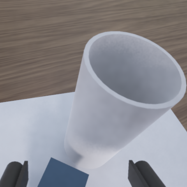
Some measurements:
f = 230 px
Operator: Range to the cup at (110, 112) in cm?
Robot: around 13.3 cm
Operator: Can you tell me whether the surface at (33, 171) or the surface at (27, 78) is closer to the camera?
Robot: the surface at (33, 171)
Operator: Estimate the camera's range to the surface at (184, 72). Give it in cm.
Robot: around 34.7 cm
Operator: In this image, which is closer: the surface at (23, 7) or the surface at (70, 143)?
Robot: the surface at (70, 143)
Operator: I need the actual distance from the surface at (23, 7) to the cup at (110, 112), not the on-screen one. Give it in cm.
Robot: around 27.3 cm
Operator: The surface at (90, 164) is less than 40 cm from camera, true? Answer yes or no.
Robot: yes
